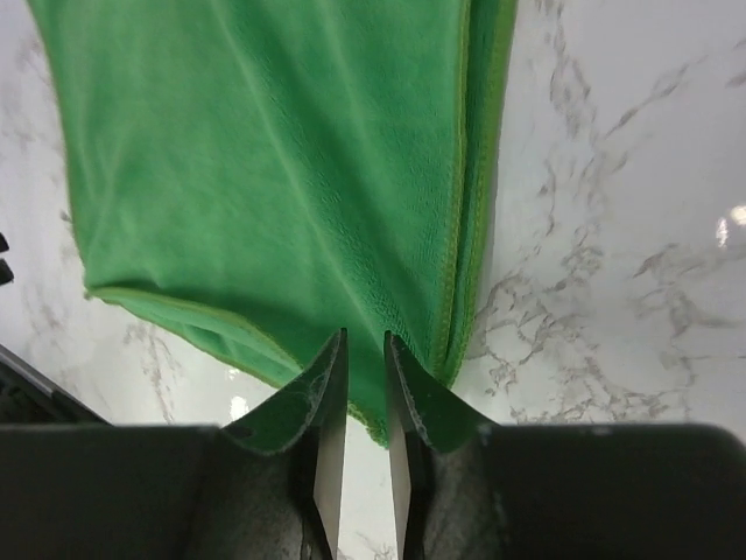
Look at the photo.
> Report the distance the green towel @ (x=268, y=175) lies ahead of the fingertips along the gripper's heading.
4in
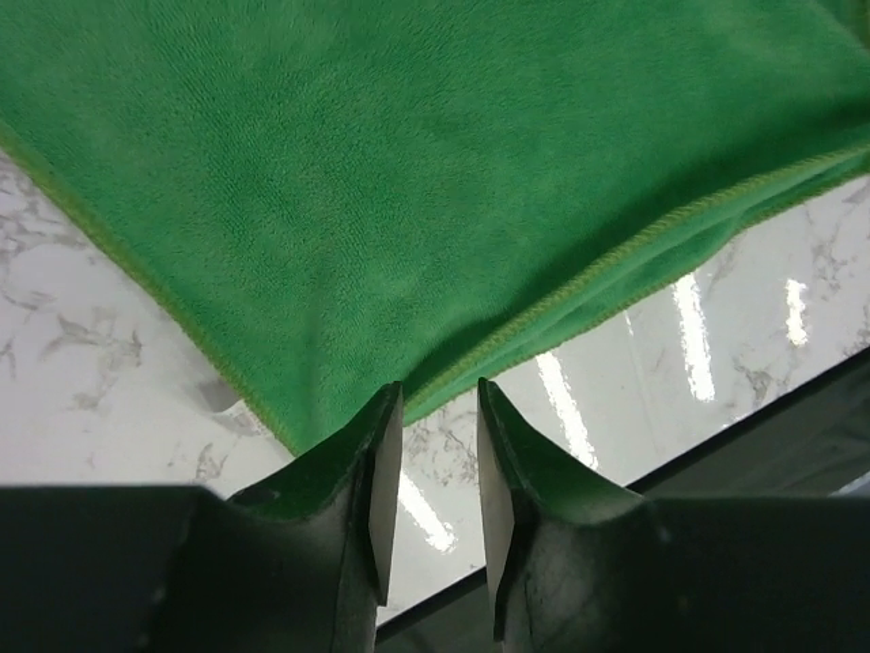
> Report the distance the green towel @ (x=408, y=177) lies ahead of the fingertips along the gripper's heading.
3in
